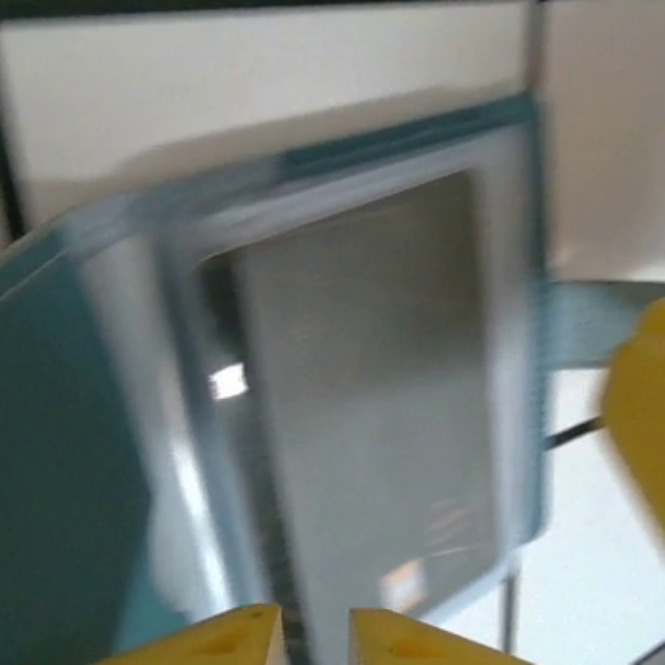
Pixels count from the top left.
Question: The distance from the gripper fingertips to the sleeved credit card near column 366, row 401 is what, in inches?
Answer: 2.0 in

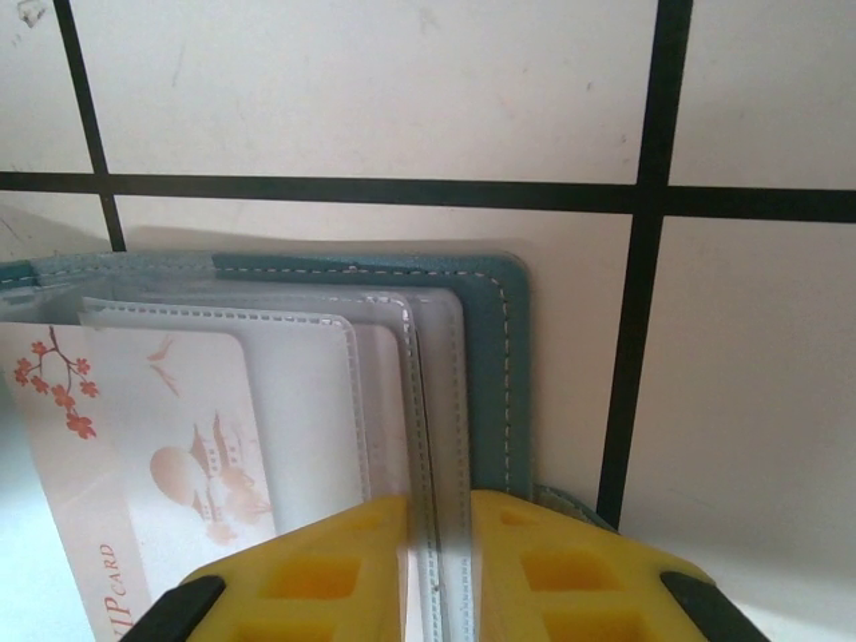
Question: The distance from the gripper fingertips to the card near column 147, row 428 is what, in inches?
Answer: 2.2 in

